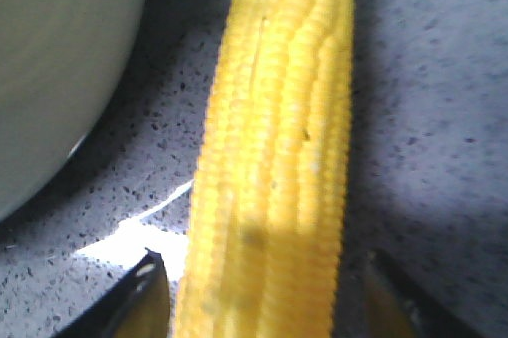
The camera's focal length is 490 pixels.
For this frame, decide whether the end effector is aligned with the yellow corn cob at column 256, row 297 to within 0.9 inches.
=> Yes
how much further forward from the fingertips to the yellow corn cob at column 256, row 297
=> 1.1 centimeters
